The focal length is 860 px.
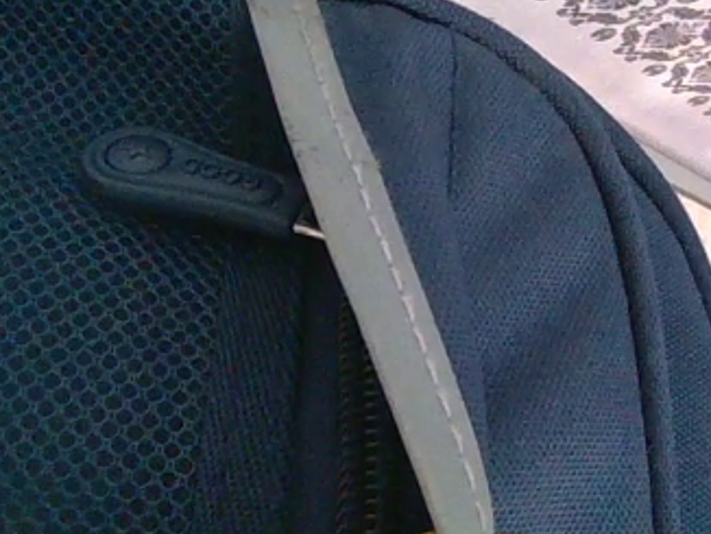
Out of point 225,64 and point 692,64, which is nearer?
point 225,64

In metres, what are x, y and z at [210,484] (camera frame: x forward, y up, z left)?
(0.114, -0.028, 0.018)

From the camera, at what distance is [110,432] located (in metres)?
0.115

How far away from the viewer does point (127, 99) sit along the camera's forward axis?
130 mm

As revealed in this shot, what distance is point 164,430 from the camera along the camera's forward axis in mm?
116

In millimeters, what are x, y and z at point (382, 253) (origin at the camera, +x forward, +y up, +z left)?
(93, 1, -3)

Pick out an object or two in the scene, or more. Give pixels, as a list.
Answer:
- backpack [9, 286]

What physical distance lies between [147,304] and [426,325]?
0.047 meters

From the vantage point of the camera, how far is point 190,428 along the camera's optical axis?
11.6 centimetres

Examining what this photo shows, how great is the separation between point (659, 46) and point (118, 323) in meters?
0.456

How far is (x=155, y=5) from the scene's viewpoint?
0.132 meters

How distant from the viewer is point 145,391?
4.60 inches

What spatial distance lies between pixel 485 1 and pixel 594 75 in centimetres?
11.2

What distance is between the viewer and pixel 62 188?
125mm

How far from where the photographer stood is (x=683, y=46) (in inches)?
19.53

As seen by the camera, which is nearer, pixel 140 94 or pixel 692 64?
pixel 140 94

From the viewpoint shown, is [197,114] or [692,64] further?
[692,64]
